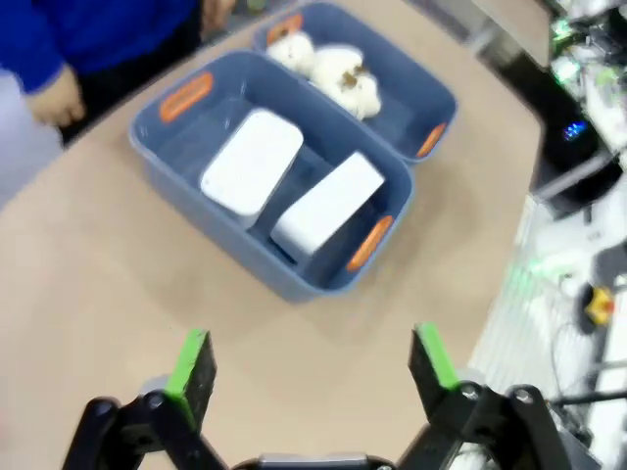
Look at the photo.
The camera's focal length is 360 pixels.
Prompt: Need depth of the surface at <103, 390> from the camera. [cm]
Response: It's roughly 30.1 centimeters from the lens.

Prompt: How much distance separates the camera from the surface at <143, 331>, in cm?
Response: The depth is 33.7 centimeters.

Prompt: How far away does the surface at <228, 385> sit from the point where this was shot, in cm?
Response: It's 34.8 centimeters away.

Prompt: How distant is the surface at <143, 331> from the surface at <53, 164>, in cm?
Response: Best guess: 24.2 centimeters.

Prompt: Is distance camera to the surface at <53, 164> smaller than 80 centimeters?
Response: Yes

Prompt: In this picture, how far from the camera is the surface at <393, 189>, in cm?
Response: Approximately 42.5 centimeters.

